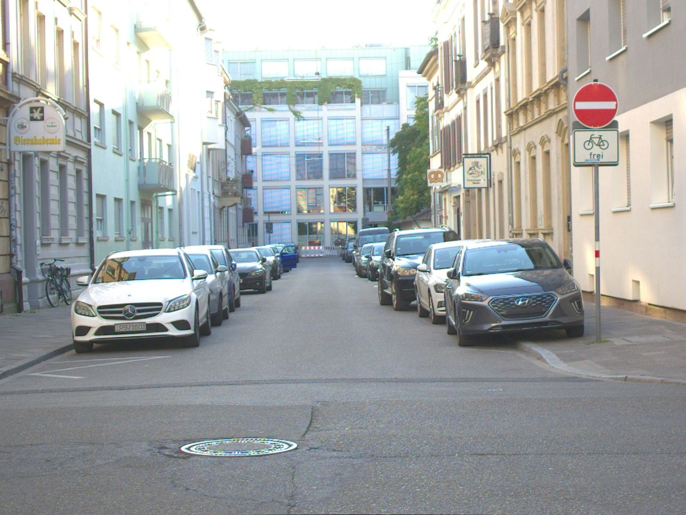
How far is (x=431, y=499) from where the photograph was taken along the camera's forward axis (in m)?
8.09

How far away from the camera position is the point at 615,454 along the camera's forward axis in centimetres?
959

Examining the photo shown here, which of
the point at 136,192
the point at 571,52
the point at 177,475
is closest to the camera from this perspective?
the point at 177,475

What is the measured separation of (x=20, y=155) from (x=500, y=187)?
21.7m

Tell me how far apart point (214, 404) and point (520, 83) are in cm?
3000

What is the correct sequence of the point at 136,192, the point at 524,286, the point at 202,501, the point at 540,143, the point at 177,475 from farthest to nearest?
the point at 136,192
the point at 540,143
the point at 524,286
the point at 177,475
the point at 202,501

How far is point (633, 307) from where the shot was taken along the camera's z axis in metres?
26.5

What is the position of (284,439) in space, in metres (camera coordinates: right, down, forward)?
(-0.41, 1.29, 10.47)

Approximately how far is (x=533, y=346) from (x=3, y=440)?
10.5 m

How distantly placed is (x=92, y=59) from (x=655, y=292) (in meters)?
21.3

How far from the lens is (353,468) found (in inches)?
360

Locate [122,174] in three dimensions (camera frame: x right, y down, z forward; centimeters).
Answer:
(-679, -256, 4543)

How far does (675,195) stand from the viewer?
23223 millimetres

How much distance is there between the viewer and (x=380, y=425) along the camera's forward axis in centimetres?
1126

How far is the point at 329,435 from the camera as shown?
35.5 ft

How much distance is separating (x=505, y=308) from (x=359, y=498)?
1198 cm

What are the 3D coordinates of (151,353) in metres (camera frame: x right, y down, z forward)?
(-2.70, 1.35, 20.79)

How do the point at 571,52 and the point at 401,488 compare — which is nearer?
the point at 401,488

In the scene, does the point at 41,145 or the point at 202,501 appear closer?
the point at 202,501

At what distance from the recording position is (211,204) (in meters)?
72.7

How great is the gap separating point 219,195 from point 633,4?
54282 mm

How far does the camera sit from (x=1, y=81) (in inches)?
1123

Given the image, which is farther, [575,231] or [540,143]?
[540,143]
